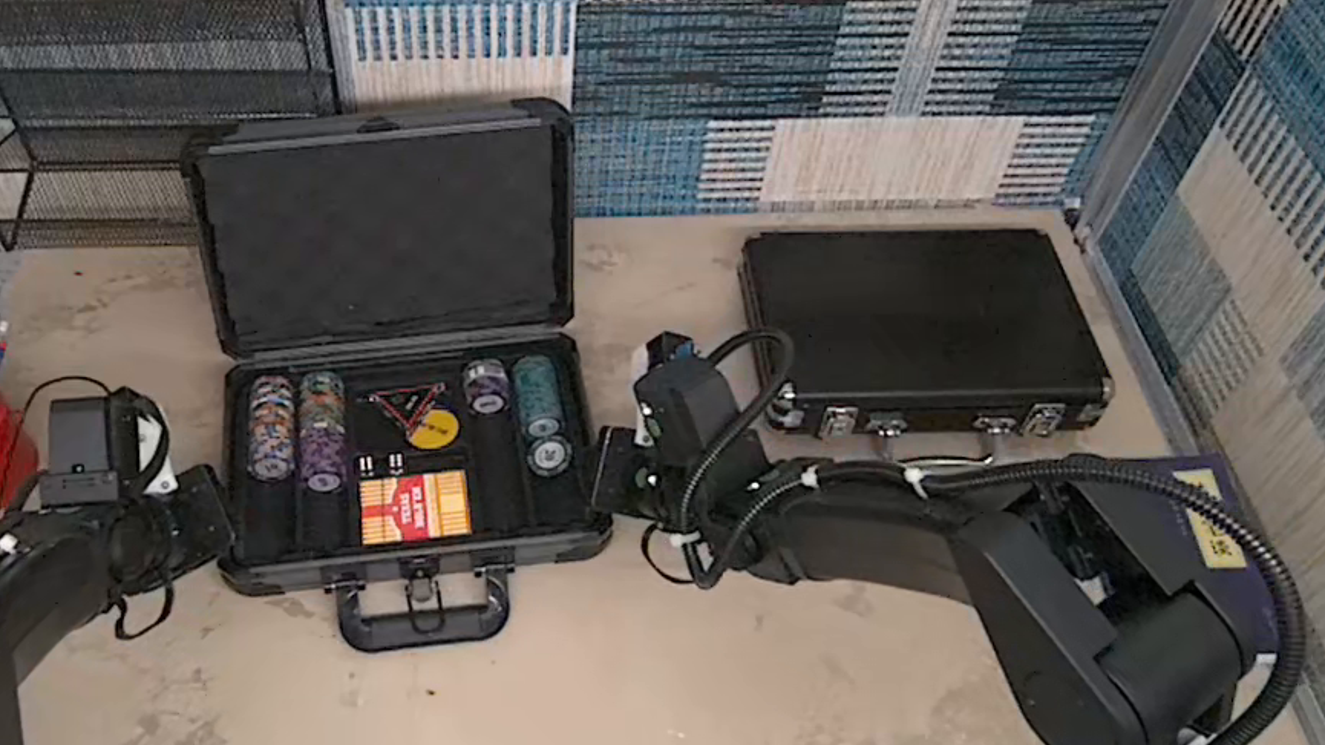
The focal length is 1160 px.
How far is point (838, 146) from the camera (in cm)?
120.8
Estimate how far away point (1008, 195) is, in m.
1.267
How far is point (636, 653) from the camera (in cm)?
93.4
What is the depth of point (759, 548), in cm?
74.0
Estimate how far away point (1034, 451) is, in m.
1.050
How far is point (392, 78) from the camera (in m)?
1.134
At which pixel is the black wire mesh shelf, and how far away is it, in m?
(29, 13), 1.062 m
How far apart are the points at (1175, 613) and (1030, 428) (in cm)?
52.9
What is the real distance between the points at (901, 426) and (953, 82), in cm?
36.4
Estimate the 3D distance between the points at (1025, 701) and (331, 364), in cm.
67.6
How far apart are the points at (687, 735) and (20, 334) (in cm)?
73.9
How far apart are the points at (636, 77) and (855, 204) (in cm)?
30.8
